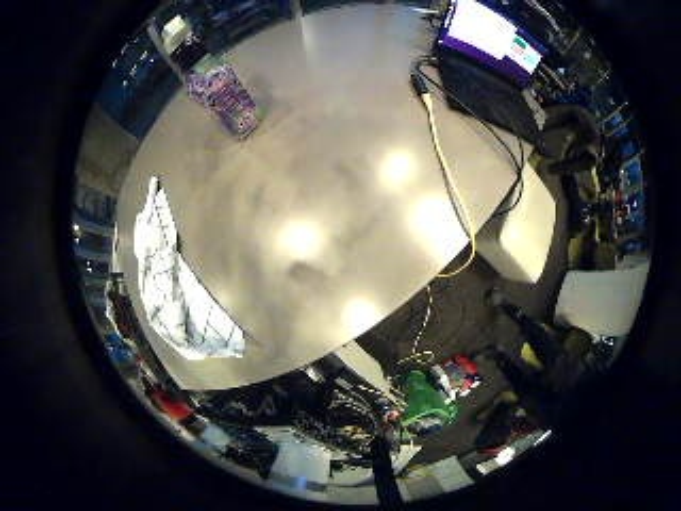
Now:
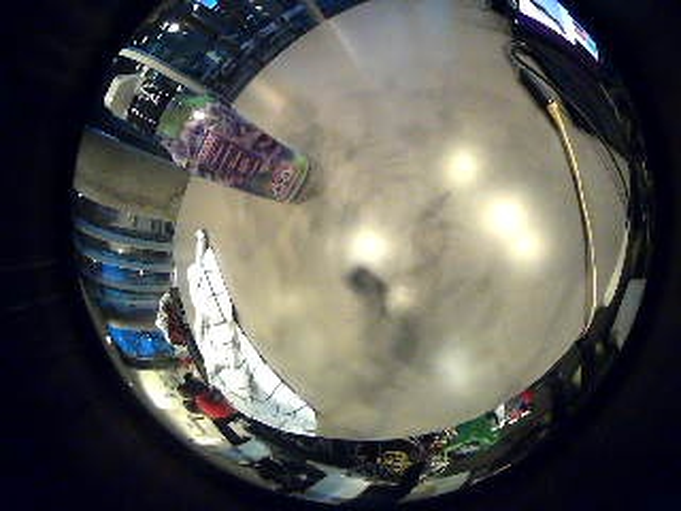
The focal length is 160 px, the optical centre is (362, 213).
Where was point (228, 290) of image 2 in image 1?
[175, 222]
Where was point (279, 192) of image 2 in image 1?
[241, 127]
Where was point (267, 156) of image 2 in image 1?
[242, 101]
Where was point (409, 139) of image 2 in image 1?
[324, 107]
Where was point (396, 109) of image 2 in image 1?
[322, 91]
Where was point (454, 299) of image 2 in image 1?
[339, 187]
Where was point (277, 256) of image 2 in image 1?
[227, 176]
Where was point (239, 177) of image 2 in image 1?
[225, 108]
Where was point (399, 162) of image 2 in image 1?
[315, 118]
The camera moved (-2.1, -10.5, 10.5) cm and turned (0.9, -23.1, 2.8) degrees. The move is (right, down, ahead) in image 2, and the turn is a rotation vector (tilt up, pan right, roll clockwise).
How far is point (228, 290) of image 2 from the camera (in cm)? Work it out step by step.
Match in image 1: (175, 222)
Lens distortion: too large to triangulate
Estimated depth ≈ 22.3 cm
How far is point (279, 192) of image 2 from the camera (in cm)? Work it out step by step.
Match in image 1: (241, 127)
Lens distortion: too large to triangulate
Estimated depth ≈ 15.5 cm
